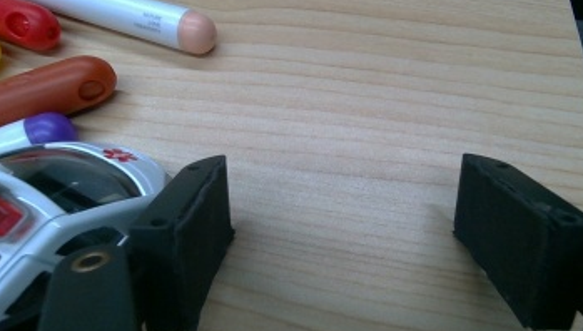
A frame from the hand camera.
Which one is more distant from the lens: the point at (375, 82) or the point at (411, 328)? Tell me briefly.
the point at (375, 82)

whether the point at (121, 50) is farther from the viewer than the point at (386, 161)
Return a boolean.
true

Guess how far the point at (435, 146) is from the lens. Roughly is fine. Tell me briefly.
Around 12 centimeters.

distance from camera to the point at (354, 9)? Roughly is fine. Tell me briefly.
15 centimeters.

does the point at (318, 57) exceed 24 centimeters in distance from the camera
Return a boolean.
false

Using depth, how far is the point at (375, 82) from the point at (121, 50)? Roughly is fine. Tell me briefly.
Somewhere around 10 centimeters.

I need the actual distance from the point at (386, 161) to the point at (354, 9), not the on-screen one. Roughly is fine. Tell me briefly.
I get 7 centimeters.

